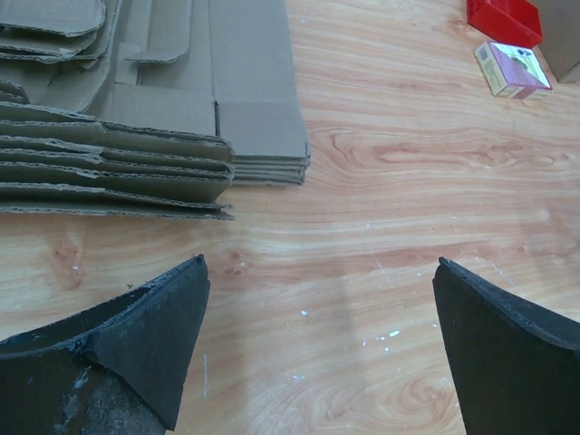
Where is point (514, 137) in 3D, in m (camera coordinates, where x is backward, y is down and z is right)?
(-0.424, -0.092, 0.255)

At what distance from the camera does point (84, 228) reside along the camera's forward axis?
0.231m

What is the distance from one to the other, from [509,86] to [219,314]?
1.350ft

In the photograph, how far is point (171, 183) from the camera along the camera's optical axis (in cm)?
19.2

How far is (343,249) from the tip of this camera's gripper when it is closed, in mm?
140

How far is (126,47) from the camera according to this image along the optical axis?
0.250 metres

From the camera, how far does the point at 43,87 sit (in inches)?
8.59

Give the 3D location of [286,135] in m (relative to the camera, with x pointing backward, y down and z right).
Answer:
(-0.257, -0.053, -0.001)

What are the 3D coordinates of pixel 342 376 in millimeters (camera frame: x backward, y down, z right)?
(-249, 103, 34)

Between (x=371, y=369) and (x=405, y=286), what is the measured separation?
0.227ft

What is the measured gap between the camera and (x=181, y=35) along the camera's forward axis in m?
0.277

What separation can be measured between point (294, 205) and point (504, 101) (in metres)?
0.324

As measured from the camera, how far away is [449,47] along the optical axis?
0.444 meters

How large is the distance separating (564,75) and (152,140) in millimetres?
575

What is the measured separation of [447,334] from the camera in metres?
0.129

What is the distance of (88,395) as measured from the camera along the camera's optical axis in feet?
0.248

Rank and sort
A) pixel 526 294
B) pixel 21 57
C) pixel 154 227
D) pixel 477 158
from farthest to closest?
pixel 477 158 > pixel 526 294 > pixel 154 227 > pixel 21 57

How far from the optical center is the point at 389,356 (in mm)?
265

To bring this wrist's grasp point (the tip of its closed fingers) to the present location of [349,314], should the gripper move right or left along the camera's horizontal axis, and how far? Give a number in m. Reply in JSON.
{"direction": "right", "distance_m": 0.029}

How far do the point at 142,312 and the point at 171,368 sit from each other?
0.090 ft

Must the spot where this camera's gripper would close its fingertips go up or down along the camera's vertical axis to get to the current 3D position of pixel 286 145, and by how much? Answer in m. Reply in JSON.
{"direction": "up", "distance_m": 0.064}

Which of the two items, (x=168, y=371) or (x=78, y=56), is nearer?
(x=168, y=371)

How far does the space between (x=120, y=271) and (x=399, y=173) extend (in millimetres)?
230

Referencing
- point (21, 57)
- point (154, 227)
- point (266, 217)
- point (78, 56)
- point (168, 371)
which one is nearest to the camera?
point (168, 371)

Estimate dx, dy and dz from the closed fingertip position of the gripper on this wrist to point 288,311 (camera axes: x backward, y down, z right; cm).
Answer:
(-10.5, 4.2, -1.3)

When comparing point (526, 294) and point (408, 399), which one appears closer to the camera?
point (408, 399)

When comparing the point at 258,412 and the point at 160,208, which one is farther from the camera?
the point at 258,412
